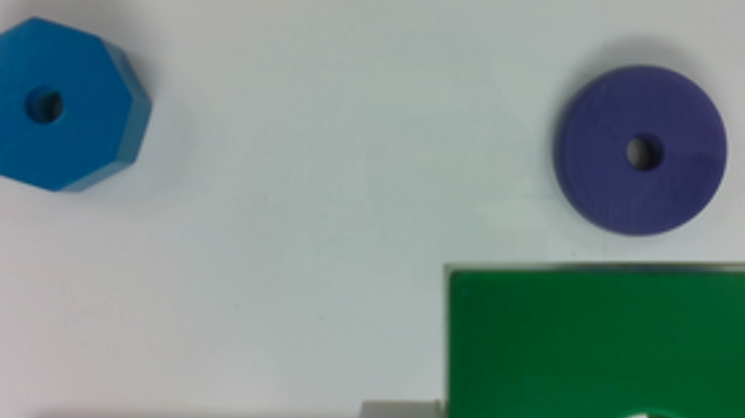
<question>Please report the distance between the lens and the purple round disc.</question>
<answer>38.5 cm.</answer>
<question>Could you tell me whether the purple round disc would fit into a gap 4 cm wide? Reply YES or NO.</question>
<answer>NO.</answer>
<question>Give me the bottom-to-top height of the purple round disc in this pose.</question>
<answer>1.5 cm.</answer>
